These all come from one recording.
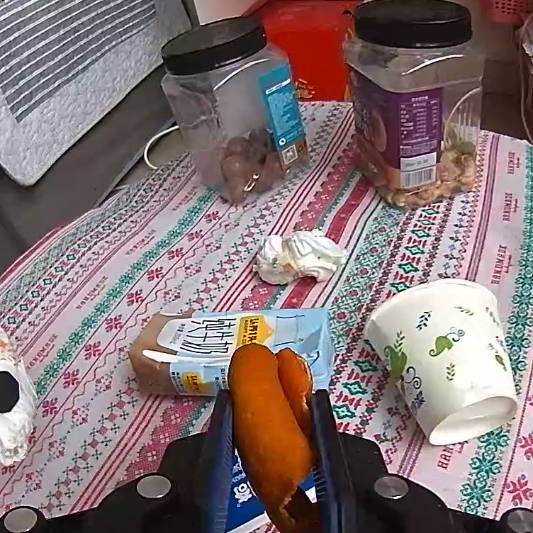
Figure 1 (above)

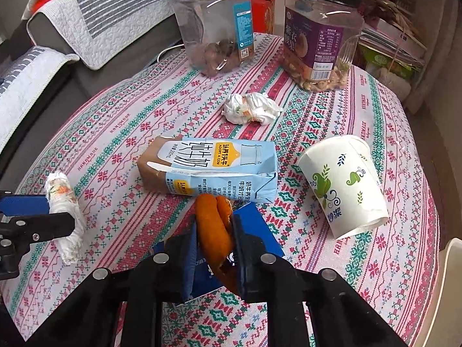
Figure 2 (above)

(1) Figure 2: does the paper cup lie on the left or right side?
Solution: right
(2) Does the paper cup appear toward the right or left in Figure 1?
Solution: right
